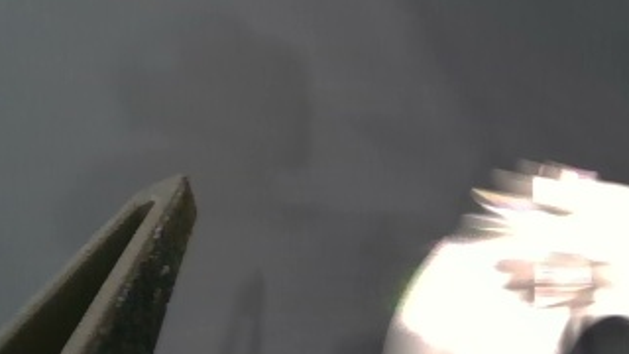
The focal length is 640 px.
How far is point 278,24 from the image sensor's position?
0.240 metres

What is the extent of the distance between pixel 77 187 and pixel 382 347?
0.116 m

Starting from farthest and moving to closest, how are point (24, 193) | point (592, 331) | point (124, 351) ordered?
point (24, 193), point (592, 331), point (124, 351)

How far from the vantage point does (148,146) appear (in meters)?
0.230

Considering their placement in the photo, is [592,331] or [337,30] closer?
[592,331]

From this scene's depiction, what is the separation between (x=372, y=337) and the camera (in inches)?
8.15

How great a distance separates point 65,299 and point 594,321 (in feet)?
0.565

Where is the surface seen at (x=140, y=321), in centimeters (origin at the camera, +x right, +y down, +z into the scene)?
(-2.6, 2.2, 9.9)

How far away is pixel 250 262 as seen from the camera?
0.216m

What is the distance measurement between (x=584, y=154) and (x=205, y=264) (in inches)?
5.43

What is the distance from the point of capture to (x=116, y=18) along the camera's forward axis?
244 mm

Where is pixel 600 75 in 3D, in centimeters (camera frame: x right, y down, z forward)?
(10.6, -3.8, 22.8)

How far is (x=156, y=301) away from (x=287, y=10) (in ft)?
0.520

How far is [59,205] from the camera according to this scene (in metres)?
0.226

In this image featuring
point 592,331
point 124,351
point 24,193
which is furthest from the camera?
point 24,193

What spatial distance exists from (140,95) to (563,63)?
15.3 cm

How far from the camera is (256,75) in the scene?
0.235m

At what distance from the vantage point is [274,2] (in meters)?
0.243

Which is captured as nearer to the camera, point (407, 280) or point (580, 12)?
point (407, 280)

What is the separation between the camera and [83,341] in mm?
84

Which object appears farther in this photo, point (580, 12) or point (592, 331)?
point (580, 12)

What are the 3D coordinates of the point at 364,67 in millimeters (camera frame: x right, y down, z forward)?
(19, -39, 234)

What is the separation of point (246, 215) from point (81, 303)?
127mm
